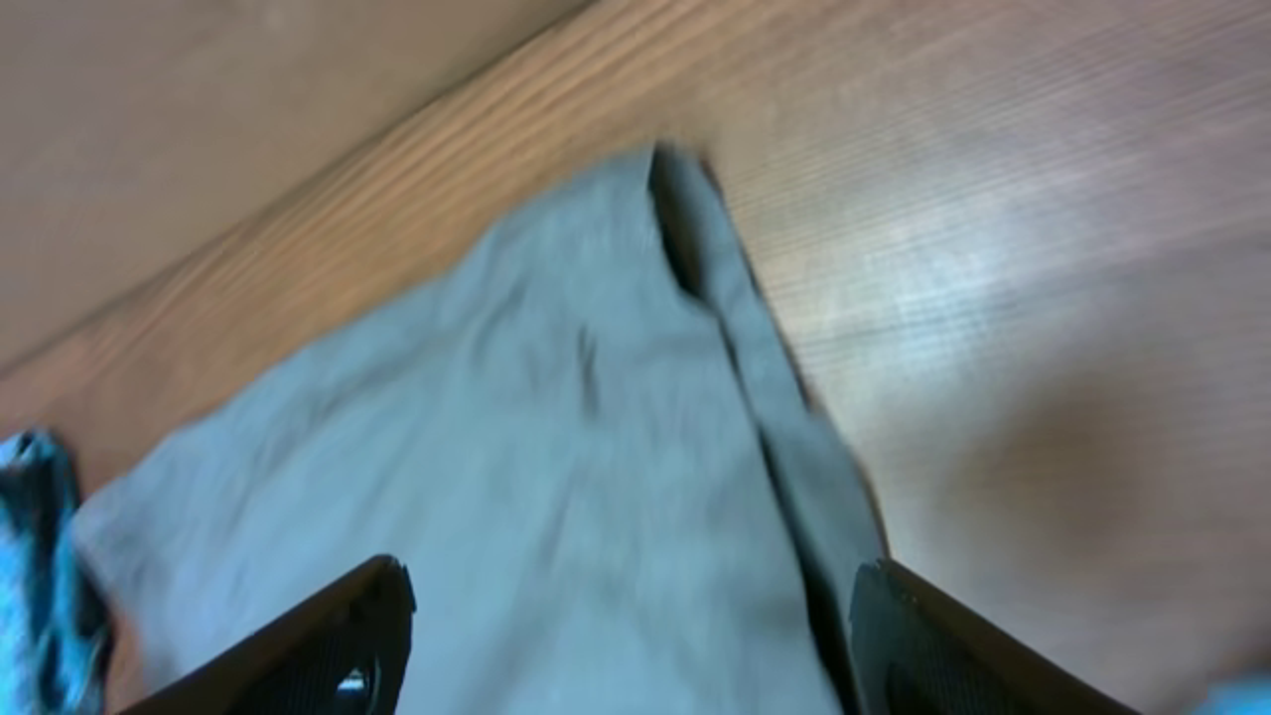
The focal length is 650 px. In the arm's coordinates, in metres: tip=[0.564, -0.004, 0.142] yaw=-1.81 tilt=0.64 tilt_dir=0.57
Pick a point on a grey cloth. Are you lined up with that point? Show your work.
Grey cloth: at (549, 435)
Where the gripper would land if it went straight down: (832, 452)
Gap right in the picture ~ -0.124 m
Gap up in the picture ~ -0.002 m
Picture right, in the arm's axes = (cos(yaw), sin(yaw)) = (cos(-1.81), sin(-1.81)) = (-0.237, -0.972)
Picture up, in the arm's axes = (-sin(yaw), cos(yaw)) = (0.972, -0.237)
Move = gap right * picture right + gap up * picture up = -0.124 * (-0.237, -0.972) + (-0.002) * (0.972, -0.237) = (0.027, 0.121) m
New position = tip + move = (0.564, -0.004) + (0.027, 0.121) = (0.591, 0.117) m
Distance to move = sqrt(0.027**2 + 0.121**2) = 0.124 m
Lined up (within 0.02 m)? 0.124 >= 0.02, so no
